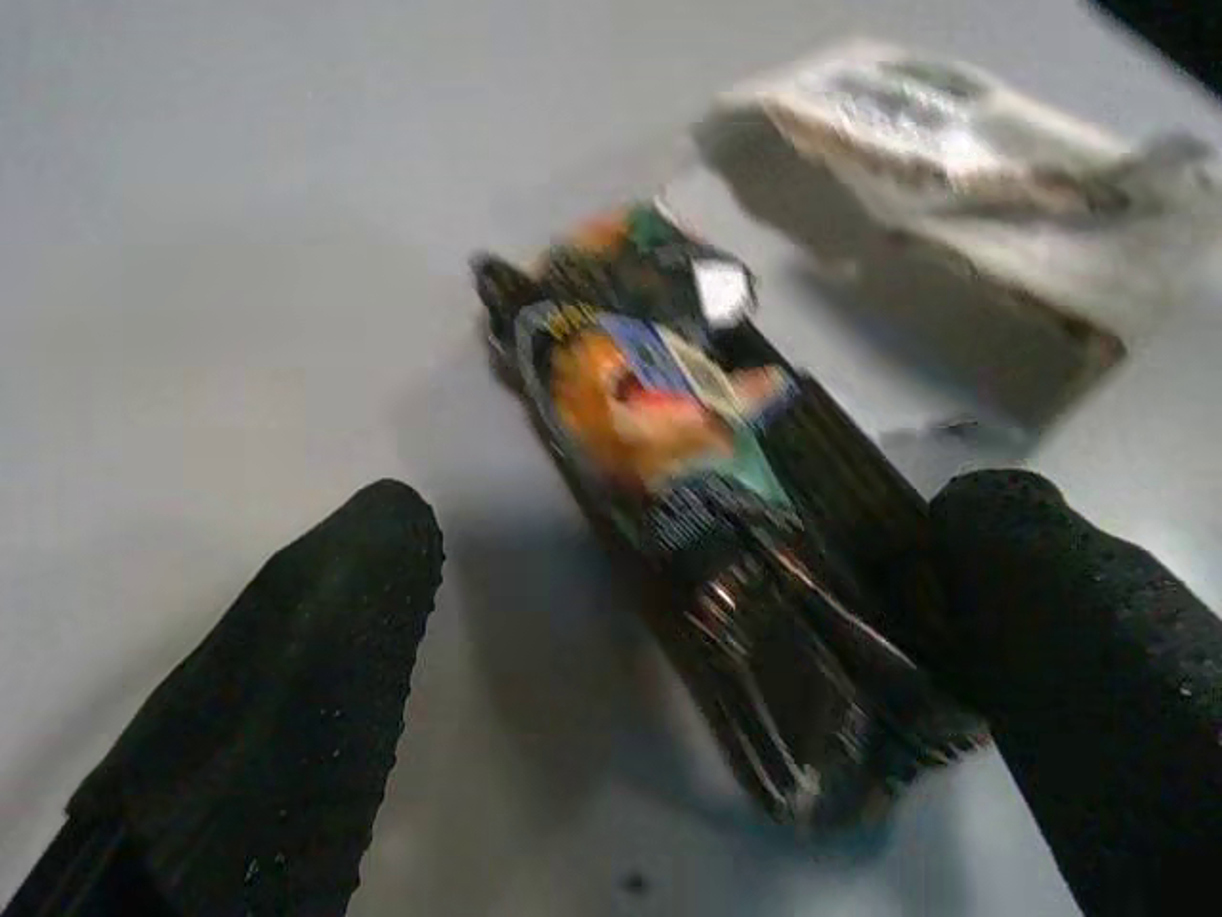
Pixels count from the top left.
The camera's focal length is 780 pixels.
Operator: Not the length, the width: how wide is the dark printed snack wrapper, in centimetres?
Robot: 3.9
